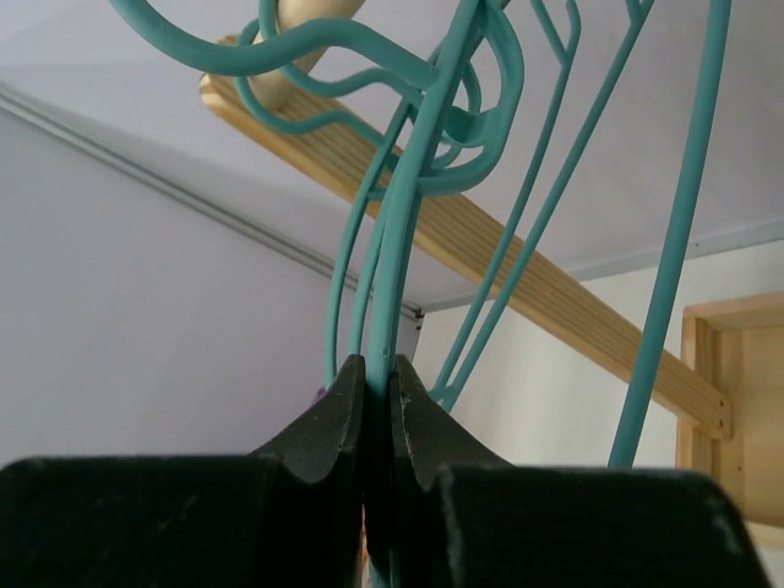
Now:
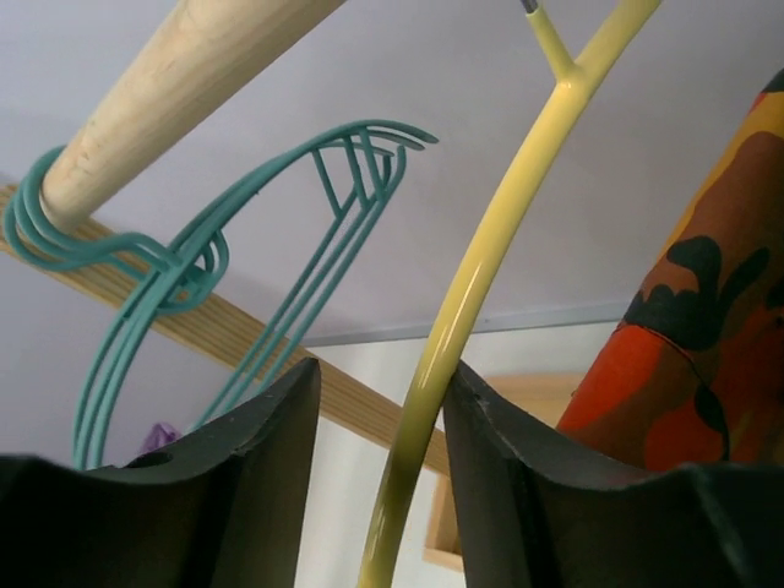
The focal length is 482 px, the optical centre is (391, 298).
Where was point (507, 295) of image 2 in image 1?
[735, 203]
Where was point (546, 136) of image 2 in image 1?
out of view
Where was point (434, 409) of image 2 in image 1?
moved
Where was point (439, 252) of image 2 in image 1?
[650, 154]
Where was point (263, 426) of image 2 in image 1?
on the gripper
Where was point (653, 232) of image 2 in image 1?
out of view
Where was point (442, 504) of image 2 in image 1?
[690, 456]
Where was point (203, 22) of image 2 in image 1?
out of view
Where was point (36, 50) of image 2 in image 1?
out of view
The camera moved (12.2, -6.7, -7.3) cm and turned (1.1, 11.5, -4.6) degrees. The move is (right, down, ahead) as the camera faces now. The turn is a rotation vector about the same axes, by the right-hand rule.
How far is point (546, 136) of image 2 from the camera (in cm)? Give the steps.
Match in image 1: out of view, so can't triangulate
Depth by eye ≈ 11.7 cm
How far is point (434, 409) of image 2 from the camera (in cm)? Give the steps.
Match in image 1: it moved, so can't triangulate
Depth by eye ≈ 12.6 cm
